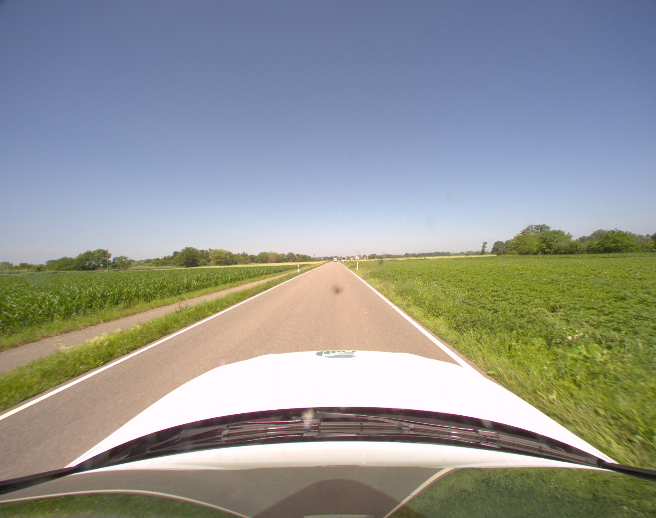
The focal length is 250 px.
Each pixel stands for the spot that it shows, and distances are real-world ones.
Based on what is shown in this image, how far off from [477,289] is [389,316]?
19.6 ft

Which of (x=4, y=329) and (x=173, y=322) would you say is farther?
(x=4, y=329)

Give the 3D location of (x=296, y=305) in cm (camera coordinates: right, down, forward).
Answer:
(-120, 158, 820)

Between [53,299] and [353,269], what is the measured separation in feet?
85.9

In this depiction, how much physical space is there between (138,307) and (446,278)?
15489 mm

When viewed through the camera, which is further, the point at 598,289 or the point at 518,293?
the point at 598,289

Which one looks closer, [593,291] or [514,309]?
[514,309]

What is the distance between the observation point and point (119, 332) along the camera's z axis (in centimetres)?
601

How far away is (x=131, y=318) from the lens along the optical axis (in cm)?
867

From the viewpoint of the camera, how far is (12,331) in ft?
23.1

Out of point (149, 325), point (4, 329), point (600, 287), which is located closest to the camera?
point (149, 325)

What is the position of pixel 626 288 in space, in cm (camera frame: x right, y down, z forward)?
(1119, 117, 936)

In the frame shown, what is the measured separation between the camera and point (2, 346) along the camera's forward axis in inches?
230

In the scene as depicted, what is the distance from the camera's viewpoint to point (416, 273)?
20.5 meters

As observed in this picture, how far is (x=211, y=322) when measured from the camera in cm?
651

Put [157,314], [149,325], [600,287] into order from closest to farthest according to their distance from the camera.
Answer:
[149,325] < [157,314] < [600,287]

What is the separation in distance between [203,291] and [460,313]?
1442cm

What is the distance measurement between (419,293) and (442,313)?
306 centimetres

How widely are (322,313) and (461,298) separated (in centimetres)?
500

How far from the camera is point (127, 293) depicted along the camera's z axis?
11.7 metres

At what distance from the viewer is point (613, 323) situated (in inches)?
210

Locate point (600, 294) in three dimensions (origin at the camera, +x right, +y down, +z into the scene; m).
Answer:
(8.92, 1.21, 8.16)

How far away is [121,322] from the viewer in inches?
325
